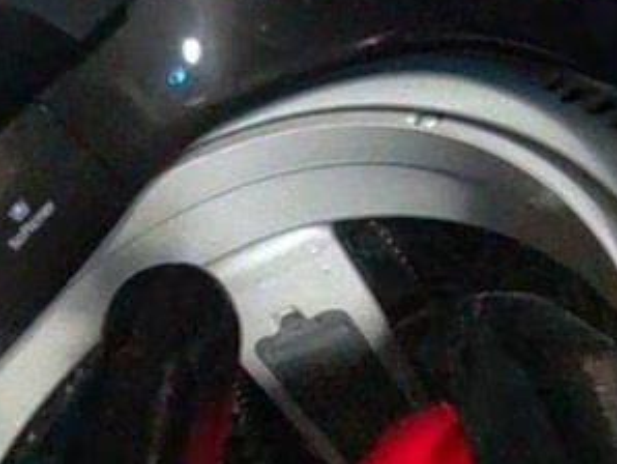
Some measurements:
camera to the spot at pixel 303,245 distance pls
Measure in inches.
21.3 in.
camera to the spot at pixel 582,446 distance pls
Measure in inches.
2.7 in.
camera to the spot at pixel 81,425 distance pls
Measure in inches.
2.9 in.
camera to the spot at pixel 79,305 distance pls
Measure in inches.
19.0 in.
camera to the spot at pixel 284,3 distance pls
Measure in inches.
16.5 in.
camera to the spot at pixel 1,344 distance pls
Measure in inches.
16.8 in.
